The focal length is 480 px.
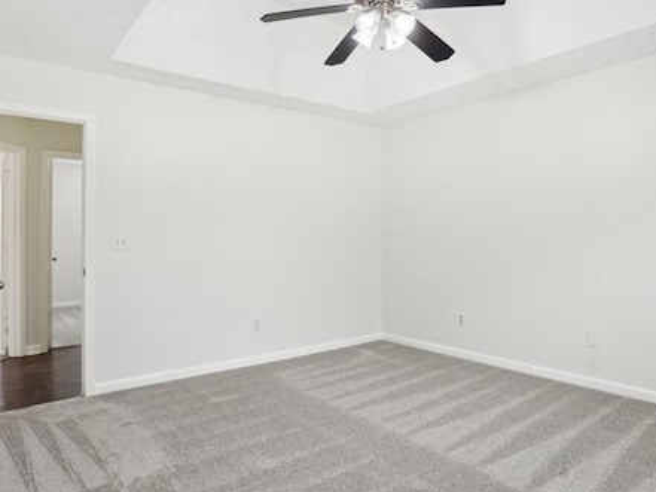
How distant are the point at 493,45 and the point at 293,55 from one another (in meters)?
1.65

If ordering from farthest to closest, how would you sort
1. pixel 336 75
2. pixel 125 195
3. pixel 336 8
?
pixel 336 75 > pixel 125 195 > pixel 336 8

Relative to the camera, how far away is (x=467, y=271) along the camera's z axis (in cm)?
436

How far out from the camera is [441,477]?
2246 mm

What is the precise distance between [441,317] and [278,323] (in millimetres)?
1571

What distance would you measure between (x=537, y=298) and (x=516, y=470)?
186 cm

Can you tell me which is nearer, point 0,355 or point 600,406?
point 600,406

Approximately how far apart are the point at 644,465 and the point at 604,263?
155cm

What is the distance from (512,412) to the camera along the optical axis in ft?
9.98

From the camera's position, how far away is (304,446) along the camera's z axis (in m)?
2.62

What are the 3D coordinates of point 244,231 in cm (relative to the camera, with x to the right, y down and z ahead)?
(-74, -13, 428)

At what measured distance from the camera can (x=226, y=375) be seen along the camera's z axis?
3.97 metres

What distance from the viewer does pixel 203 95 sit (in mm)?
4010

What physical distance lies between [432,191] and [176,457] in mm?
3253

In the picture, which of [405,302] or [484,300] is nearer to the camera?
[484,300]

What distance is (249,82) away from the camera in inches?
153

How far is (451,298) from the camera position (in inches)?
178

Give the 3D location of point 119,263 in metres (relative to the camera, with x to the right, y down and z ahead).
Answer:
(-1.57, 0.13, 3.67)

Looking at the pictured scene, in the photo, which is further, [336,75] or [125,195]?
[336,75]

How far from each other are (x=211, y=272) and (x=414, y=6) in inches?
104

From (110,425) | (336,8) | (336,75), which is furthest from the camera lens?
(336,75)

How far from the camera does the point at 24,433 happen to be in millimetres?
2849

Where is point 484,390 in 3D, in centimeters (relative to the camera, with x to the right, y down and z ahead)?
(116, 107, 348)
